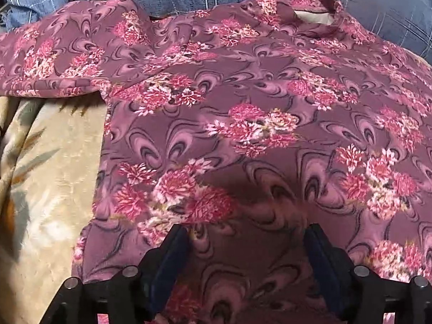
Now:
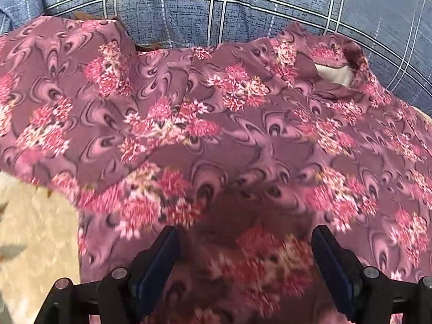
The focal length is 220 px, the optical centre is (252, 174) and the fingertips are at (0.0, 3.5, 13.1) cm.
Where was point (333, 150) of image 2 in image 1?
[313, 63]
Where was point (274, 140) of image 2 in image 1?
[261, 58]
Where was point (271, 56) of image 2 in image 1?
[257, 8]
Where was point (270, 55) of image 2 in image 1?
[255, 8]
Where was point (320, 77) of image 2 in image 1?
[301, 20]
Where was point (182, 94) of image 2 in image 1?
[188, 38]
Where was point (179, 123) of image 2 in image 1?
[186, 54]
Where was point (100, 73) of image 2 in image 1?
[124, 31]
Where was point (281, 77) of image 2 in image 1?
[268, 24]
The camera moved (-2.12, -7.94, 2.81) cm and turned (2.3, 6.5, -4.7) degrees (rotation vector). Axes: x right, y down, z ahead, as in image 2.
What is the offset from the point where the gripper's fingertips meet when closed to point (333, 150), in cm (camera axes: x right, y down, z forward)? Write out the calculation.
In image 1: (313, 63)
Lens distortion: too large to triangulate
Estimated depth ≈ 18.1 cm
Right of the camera ≈ 7.1 cm
Down from the camera ≈ -2.1 cm
From the fingertips = (right, down, depth) − fingertips = (7.1, -2.1, 18.1) − (0.0, 3.5, 13.1) = (7.1, -5.6, 5.0) cm
Between the fingers? no
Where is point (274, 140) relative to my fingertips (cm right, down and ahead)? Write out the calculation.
In image 1: (261, 58)
Lens distortion: too large to triangulate
Estimated depth ≈ 17.1 cm
Right of the camera = (x − centre x) × depth / focal length = (274 − 252) × 17.1 / 220 = 1.7 cm
Down from the camera = (y − centre y) × depth / focal length = (140 − 174) × 17.1 / 220 = -2.6 cm
From the fingertips = (right, down, depth) − fingertips = (1.7, -2.6, 17.1) − (0.0, 3.5, 13.1) = (1.7, -6.1, 4.0) cm
Between the fingers? no
